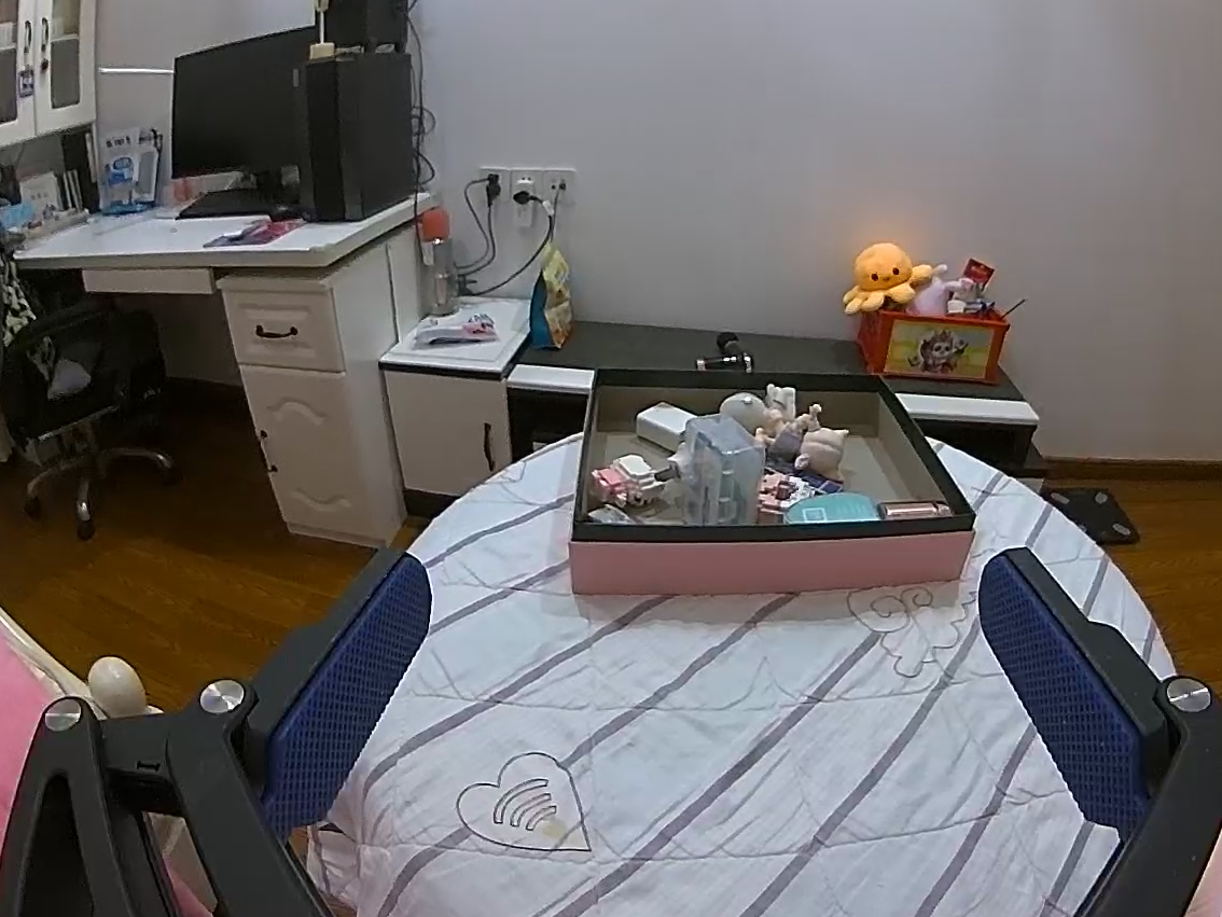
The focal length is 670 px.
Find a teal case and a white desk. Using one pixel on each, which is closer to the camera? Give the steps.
Teal case: pixel (834, 511), depth ≈ 46.7 cm
White desk: pixel (209, 252), depth ≈ 109.7 cm
Comparison: 46.7 < 109.7
Answer: teal case
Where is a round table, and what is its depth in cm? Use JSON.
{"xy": [716, 786], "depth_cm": 29.6}
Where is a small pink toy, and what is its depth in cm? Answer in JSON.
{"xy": [624, 484], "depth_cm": 51.1}
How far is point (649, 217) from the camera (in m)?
1.606
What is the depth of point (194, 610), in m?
1.104
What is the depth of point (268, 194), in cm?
144.4
